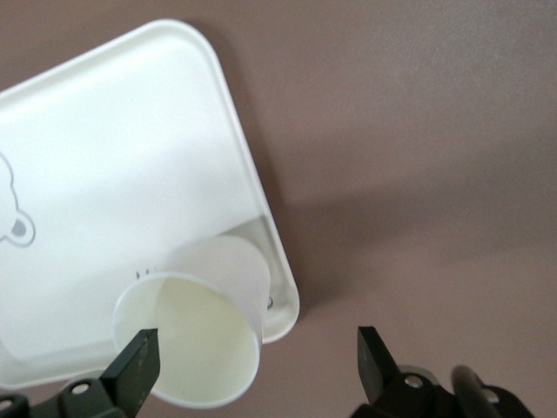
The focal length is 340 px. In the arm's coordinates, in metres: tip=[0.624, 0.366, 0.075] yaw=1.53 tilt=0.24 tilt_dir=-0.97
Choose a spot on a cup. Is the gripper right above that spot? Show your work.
Cup: at (204, 300)
Spot straight below the gripper: (258, 333)
Offset right in the picture ≈ -0.045 m
Offset up in the picture ≈ -0.008 m (measured in the arm's xy plane; from this camera angle, the point appears above the landing spot)
Picture right, in the arm's axes = (cos(yaw), sin(yaw)) = (cos(1.53), sin(1.53)) = (0.041, 0.999)
Picture up, in the arm's axes = (-sin(yaw), cos(yaw)) = (-0.999, 0.041)
Move = offset right * picture right + offset up * picture up = -0.045 * (0.041, 0.999) + (-0.008) * (-0.999, 0.041) = (0.006, -0.045) m
New position = tip + move = (0.624, 0.366) + (0.006, -0.045) = (0.630, 0.321) m
Distance to move = sqrt(0.006^2 + (-0.045)^2) = 0.045 m
Lined up (within 0.02 m)? 0.045 >= 0.02, so no
